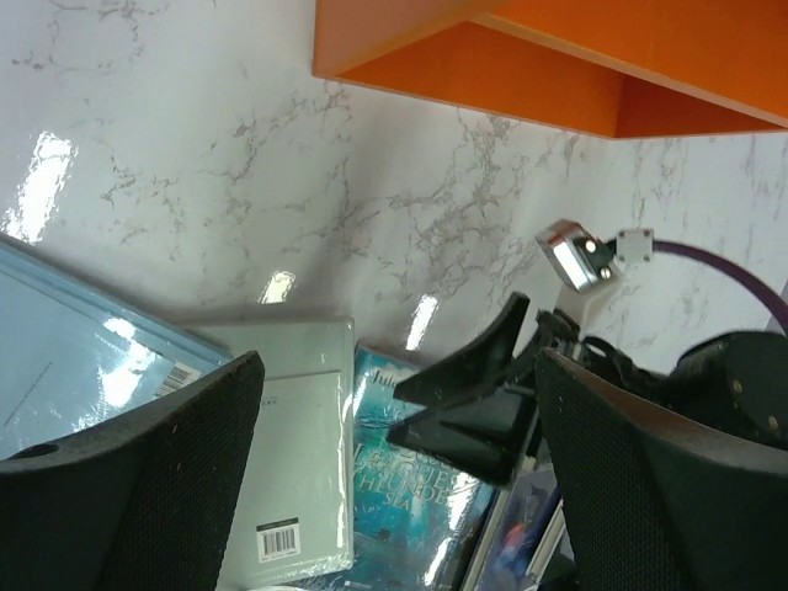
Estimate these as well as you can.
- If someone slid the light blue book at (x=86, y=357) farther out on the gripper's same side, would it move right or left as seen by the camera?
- left
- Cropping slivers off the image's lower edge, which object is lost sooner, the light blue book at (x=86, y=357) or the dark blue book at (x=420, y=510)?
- the dark blue book
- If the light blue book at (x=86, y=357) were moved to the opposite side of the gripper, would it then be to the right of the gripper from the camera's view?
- yes
